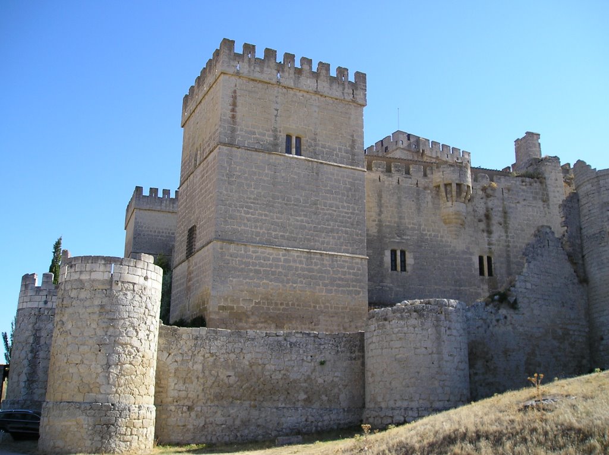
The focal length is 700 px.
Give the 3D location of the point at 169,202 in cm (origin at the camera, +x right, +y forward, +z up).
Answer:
(-622, 3206, 116)

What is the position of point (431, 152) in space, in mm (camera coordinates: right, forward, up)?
(5325, 29266, 3130)

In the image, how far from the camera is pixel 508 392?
532 inches

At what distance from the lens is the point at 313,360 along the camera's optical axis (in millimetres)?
16391

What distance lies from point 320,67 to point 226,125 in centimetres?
391

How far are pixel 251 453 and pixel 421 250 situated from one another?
11.2m

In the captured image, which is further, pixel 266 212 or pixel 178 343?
pixel 266 212

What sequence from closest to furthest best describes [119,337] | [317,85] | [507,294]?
[119,337] < [507,294] < [317,85]

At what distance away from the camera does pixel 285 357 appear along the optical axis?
53.3 feet

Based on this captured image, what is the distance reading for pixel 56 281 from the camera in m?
24.2

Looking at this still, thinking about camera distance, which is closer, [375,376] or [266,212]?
[375,376]

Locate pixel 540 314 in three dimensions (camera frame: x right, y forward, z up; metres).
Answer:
(6.20, 18.31, -2.29)

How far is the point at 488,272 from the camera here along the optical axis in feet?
78.2

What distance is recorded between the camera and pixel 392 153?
96.3 feet

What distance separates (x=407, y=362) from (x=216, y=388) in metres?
4.30

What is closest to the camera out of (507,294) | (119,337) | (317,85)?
(119,337)

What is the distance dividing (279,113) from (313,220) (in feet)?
11.3

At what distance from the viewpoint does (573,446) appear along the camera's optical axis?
9477 millimetres

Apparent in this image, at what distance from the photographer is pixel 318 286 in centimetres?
1994

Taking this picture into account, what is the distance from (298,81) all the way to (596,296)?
10698 mm

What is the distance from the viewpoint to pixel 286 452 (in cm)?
1354

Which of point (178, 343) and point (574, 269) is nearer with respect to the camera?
point (178, 343)

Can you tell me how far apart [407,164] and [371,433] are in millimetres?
12391
